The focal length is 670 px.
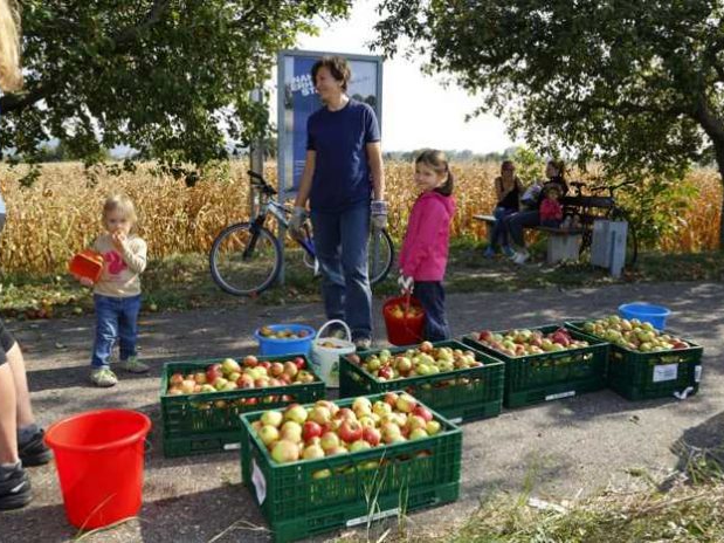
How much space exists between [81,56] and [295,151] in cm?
264

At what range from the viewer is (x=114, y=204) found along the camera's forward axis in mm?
4614

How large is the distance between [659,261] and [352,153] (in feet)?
23.5

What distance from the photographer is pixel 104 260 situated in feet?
15.8

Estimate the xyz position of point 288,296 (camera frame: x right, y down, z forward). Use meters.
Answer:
(-0.86, 0.29, 7.86)

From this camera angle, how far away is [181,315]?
277 inches

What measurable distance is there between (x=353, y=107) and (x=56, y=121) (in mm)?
4227

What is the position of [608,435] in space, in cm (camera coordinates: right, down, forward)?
(156, 104, 420)

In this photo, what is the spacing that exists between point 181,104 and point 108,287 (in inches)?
119

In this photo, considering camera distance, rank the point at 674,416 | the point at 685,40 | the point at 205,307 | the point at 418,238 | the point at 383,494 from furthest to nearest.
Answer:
the point at 685,40 → the point at 205,307 → the point at 418,238 → the point at 674,416 → the point at 383,494

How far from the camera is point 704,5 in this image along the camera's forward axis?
30.6 feet

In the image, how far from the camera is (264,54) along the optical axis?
8.42 metres

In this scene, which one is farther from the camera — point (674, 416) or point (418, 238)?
point (418, 238)

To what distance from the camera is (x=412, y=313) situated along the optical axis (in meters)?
5.42

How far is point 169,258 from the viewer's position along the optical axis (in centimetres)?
999

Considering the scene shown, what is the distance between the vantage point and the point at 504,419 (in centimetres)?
445

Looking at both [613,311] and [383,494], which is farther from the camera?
[613,311]

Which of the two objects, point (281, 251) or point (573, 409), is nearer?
point (573, 409)

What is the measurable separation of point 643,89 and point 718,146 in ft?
5.39

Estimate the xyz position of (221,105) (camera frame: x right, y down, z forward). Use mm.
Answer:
(-1626, -1919, 7813)

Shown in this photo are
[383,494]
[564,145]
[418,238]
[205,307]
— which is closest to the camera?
[383,494]

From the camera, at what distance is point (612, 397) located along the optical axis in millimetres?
4862

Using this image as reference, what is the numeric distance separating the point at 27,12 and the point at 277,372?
12.9 feet
